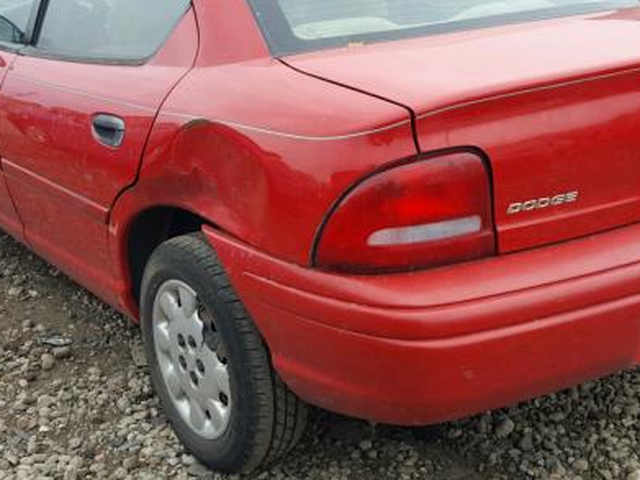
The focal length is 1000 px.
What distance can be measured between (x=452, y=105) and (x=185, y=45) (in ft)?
3.03

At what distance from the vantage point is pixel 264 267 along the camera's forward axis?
232cm

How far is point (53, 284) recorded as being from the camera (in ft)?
14.0

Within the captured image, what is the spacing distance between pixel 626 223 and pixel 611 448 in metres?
0.78

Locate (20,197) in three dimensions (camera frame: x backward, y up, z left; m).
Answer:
(-3.61, 0.15, 1.08)

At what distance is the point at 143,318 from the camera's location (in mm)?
2970

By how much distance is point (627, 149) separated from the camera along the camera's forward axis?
2.32 m

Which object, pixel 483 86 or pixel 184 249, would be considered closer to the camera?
pixel 483 86

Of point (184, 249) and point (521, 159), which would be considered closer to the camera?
point (521, 159)

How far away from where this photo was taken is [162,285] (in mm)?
2807

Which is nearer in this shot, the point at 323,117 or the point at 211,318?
the point at 323,117

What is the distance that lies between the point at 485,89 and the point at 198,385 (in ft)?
3.90

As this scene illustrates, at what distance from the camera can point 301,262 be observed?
7.31 ft

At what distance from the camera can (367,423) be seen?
300cm

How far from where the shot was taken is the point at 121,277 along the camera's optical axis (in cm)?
307

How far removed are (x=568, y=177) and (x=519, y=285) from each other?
288mm

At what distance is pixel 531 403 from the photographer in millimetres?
3063

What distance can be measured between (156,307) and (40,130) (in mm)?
803

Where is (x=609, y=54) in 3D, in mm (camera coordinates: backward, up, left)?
(-2355, 443, -694)

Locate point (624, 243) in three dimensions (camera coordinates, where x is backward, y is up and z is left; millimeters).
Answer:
(-2321, -8, -714)

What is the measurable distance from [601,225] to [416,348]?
1.87ft
